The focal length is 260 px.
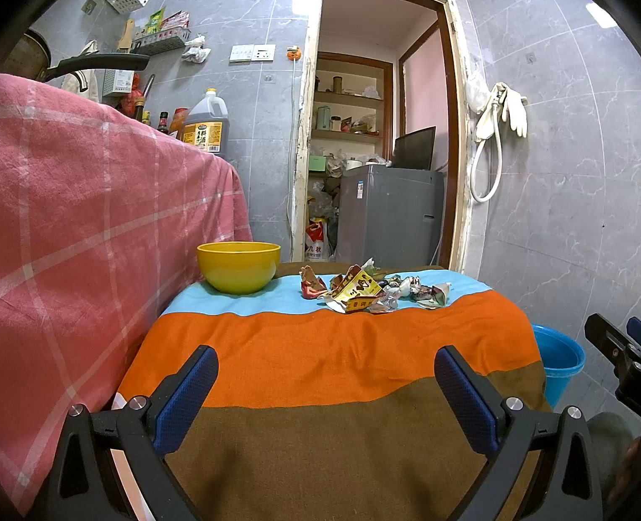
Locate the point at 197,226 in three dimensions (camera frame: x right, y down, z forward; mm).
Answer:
(-229, -66, 441)

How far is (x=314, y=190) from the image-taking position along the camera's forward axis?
186.8 cm

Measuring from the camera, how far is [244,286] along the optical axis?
36.6 centimetres

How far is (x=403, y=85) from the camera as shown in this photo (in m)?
1.784

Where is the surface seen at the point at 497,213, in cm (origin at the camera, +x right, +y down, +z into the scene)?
(76.4, -21.4, 91.0)

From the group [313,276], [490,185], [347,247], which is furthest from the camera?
[347,247]

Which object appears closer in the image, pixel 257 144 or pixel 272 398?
pixel 272 398

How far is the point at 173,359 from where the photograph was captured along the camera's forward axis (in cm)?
20.2

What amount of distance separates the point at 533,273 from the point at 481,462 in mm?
907

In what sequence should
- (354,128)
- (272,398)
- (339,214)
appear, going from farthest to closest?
(354,128) > (339,214) > (272,398)

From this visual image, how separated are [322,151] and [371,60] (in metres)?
1.063

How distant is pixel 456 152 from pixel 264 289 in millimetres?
1072

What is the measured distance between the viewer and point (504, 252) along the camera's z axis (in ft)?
2.868

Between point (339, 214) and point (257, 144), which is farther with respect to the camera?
point (339, 214)

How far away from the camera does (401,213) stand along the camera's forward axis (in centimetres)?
133.6

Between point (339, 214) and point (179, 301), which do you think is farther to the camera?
point (339, 214)

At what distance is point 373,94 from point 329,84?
0.409 metres

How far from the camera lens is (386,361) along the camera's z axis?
0.218m

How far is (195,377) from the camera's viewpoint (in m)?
0.085

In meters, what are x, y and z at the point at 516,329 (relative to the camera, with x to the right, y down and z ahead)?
(0.255, 0.086, 0.253)

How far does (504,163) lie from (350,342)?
42.49 inches

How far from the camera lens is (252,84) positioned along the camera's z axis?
76.4 centimetres

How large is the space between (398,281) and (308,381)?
0.856 ft
